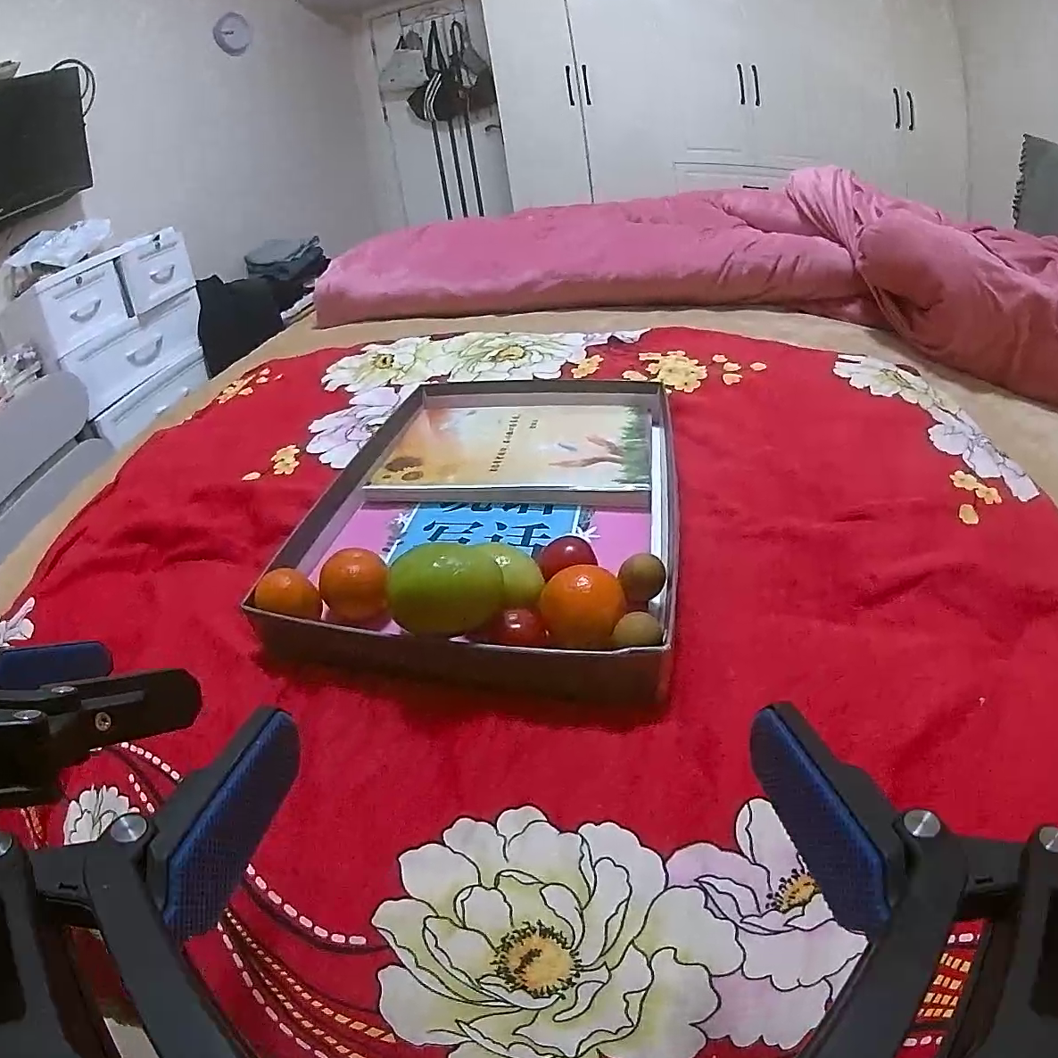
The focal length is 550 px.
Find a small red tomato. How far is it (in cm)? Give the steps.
Location: (512, 628)
Edge pixels: (484, 627), (544, 627)
Size in pixels = 544 - 484 = 60 px
Real size ≈ 2.7 cm
Depth = focal length · real size / size in pixels = 550 · 2.7 / 60 = 24.8 cm
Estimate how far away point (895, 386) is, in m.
0.434
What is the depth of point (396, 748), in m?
0.235
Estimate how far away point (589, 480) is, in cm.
36.1
